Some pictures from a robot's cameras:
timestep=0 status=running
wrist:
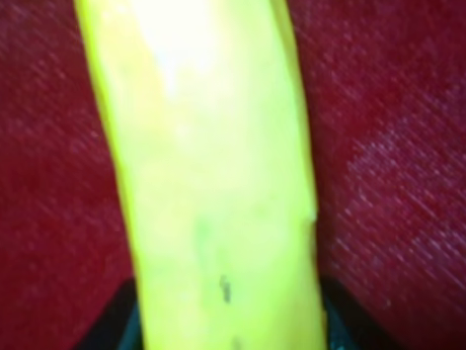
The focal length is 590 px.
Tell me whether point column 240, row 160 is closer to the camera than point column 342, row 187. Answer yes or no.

yes

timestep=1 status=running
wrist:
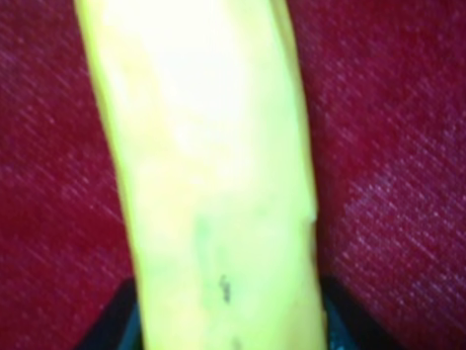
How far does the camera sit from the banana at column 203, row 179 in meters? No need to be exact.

0.09

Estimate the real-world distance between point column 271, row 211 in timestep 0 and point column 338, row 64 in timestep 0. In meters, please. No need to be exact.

0.05

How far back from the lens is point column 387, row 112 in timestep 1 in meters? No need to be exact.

0.12

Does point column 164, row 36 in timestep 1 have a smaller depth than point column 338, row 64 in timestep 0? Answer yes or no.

yes

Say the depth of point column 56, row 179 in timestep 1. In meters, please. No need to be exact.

0.13

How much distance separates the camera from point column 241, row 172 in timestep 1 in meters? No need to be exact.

0.09

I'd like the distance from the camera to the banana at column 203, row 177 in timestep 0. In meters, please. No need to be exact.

0.09

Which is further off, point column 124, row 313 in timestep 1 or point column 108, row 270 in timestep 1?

point column 108, row 270 in timestep 1

